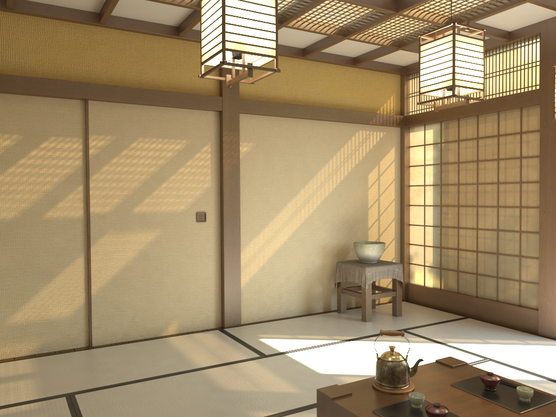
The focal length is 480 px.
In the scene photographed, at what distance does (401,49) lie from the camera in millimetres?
5094

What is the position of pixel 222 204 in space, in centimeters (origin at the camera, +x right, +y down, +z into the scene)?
(-56, -4, 492)

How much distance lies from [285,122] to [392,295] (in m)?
2.25

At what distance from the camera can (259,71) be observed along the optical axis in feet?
17.0

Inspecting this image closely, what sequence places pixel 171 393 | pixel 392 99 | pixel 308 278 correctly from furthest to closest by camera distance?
pixel 392 99 > pixel 308 278 > pixel 171 393

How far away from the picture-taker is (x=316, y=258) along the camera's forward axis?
220 inches

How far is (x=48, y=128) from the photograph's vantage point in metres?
4.20

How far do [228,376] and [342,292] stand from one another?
7.24 ft

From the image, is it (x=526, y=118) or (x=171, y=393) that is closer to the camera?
(x=171, y=393)

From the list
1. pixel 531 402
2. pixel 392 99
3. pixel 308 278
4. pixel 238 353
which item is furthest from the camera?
pixel 392 99

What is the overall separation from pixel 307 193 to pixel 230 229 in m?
1.06

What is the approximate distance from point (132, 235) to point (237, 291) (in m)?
1.23

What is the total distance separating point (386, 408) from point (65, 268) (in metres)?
3.16

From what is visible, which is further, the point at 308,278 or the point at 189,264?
the point at 308,278

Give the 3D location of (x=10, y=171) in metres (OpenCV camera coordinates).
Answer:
(-2.26, -0.31, 4.06)

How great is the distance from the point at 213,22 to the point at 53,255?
3225 mm

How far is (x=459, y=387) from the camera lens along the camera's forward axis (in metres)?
2.51

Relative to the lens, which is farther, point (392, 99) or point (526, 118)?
point (392, 99)

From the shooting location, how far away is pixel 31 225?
4.14m

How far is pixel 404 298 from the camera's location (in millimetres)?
6186

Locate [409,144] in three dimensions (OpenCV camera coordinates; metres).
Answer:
(1.68, -0.82, 6.17)

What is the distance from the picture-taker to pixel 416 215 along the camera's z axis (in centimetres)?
610

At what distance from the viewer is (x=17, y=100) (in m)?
4.08
